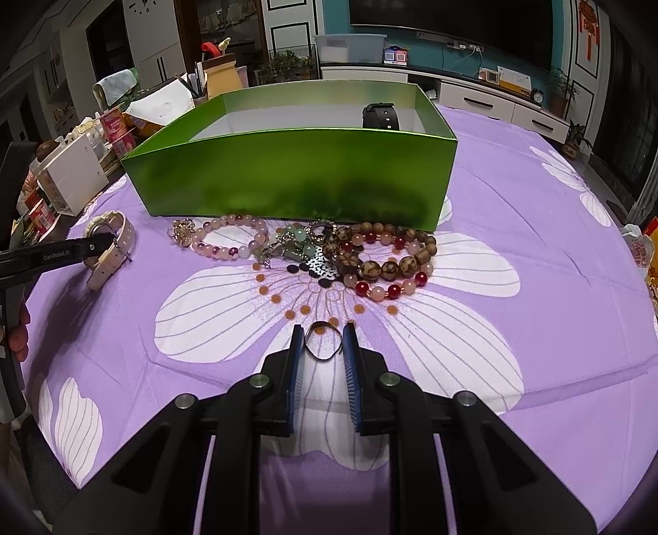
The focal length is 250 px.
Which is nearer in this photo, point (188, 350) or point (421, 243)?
point (188, 350)

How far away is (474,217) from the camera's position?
0.604 ft

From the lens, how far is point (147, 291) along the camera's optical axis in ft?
0.52

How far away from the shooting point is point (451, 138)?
4.88 inches

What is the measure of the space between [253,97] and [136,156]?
0.661ft

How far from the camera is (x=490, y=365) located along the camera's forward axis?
110 millimetres

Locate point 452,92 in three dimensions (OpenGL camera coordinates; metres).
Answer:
(0.878, 1.212, -1.282)

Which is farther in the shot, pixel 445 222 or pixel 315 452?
pixel 445 222

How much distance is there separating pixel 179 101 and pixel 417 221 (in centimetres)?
51.0

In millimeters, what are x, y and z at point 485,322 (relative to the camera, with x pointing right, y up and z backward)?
(95, -33, -126)

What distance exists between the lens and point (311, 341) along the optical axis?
13.1 centimetres

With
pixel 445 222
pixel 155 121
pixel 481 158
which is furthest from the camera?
pixel 155 121

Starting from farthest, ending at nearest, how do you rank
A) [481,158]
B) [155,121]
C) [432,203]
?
[155,121] > [481,158] > [432,203]

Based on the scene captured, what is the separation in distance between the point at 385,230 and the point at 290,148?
0.277 ft

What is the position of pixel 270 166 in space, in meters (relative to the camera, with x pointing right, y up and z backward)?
(-0.036, 0.066, -0.156)

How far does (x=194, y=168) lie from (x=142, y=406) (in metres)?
0.17

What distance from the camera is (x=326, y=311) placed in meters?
0.14

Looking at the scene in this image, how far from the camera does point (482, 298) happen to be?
0.448ft

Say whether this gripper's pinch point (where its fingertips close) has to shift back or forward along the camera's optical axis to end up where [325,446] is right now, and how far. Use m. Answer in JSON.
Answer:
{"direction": "back", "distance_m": 0.034}

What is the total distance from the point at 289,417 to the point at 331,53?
1.96 metres

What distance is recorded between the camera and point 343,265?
0.15 metres

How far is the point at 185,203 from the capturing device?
0.640 feet

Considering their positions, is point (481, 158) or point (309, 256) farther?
point (481, 158)

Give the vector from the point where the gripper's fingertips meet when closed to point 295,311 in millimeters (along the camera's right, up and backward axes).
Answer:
(-18, 11, -13)

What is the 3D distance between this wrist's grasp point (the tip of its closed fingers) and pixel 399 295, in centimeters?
4.9

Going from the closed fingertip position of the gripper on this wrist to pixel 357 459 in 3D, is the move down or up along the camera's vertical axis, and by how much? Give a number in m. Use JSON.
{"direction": "down", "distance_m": 0.050}

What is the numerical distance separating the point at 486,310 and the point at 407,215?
0.08 metres
